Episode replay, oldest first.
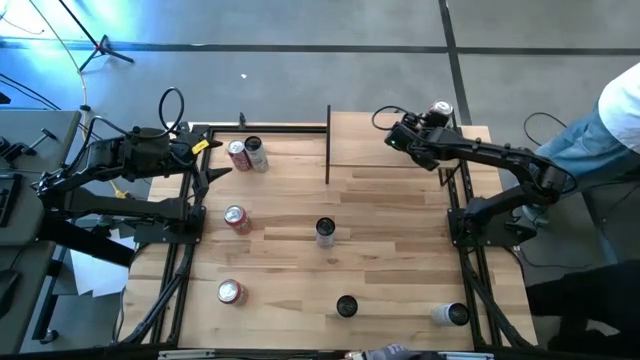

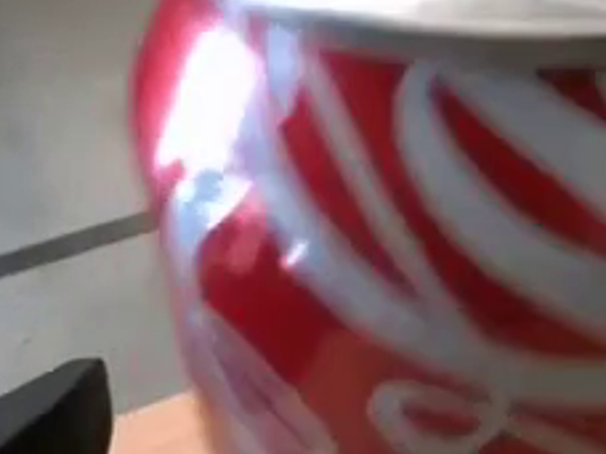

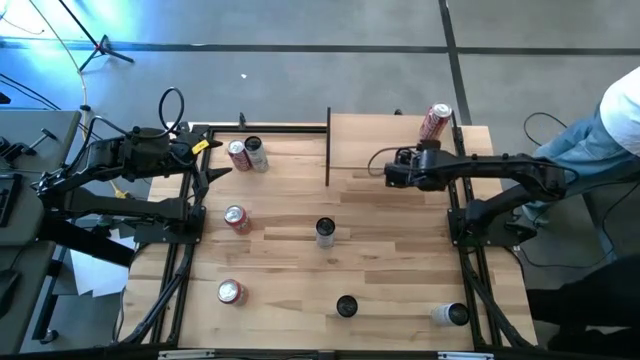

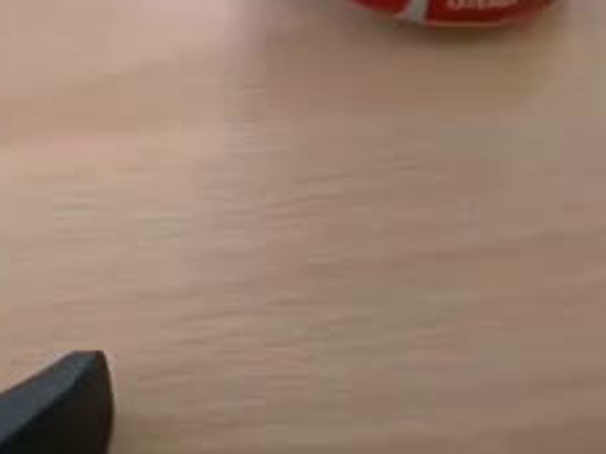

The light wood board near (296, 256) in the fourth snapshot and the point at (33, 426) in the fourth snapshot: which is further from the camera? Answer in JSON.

{"answer": "light wood board near (296, 256) in the fourth snapshot"}

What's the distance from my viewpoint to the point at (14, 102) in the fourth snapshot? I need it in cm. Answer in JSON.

{"answer_cm": 13}

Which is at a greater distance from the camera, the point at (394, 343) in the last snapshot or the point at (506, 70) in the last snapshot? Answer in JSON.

{"answer": "point at (506, 70) in the last snapshot"}

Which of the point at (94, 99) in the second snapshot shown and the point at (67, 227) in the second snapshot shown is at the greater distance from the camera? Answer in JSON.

{"answer": "point at (94, 99) in the second snapshot shown"}

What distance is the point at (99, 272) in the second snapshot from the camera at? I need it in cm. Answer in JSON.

{"answer_cm": 170}

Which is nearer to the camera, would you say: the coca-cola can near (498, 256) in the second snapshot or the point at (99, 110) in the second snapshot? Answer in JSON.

{"answer": "coca-cola can near (498, 256) in the second snapshot"}

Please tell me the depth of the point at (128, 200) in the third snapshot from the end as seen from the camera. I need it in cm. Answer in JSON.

{"answer_cm": 186}

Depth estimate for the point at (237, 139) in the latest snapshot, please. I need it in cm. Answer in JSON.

{"answer_cm": 13}

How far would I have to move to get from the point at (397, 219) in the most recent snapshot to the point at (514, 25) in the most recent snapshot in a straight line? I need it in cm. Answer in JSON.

{"answer_cm": 5}

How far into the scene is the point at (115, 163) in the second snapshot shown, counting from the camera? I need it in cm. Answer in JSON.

{"answer_cm": 196}

